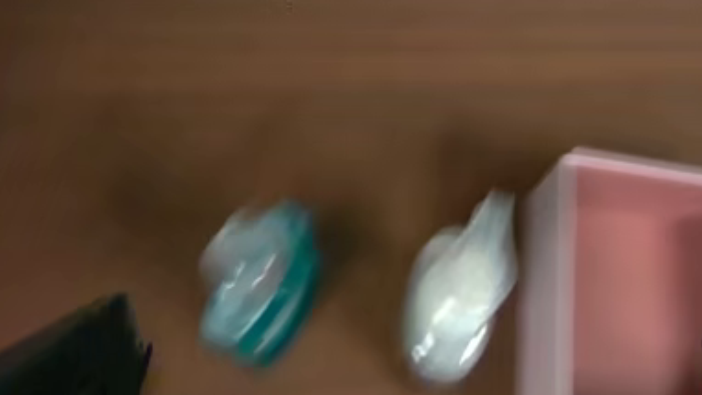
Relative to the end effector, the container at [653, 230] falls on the right.
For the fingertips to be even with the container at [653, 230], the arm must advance 32.9 cm.
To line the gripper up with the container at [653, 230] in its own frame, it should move 18.2 cm right and 23.3 cm down.
